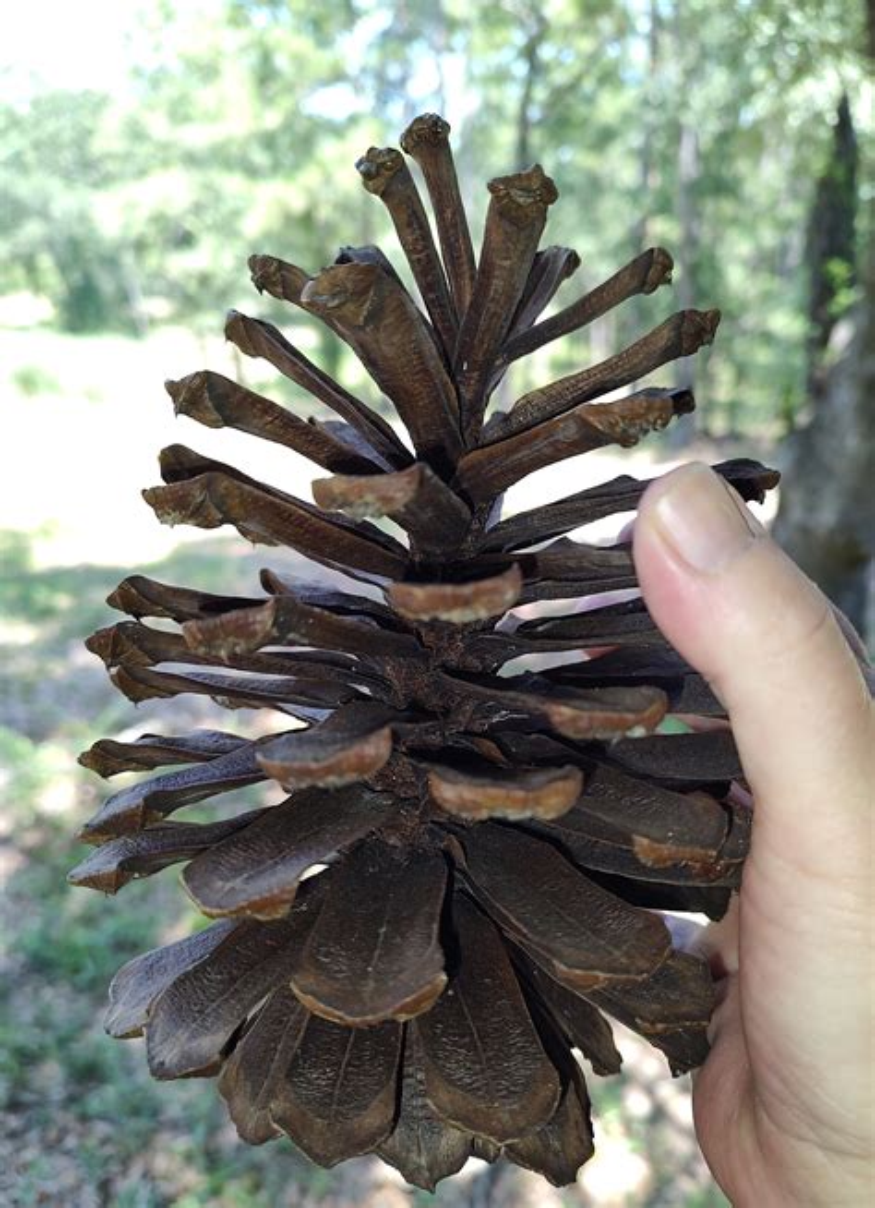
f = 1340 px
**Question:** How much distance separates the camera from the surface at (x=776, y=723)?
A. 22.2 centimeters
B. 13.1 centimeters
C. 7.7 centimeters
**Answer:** A

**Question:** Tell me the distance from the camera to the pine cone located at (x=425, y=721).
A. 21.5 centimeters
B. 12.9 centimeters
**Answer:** A

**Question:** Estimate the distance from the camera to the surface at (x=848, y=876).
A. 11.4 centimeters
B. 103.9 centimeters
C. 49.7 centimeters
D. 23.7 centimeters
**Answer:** D

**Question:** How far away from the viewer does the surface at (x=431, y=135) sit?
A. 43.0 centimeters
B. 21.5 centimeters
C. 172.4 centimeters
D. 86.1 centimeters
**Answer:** B

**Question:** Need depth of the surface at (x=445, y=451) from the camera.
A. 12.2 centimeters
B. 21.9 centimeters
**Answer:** B

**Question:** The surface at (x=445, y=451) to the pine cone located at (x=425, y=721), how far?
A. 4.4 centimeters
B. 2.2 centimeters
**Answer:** A

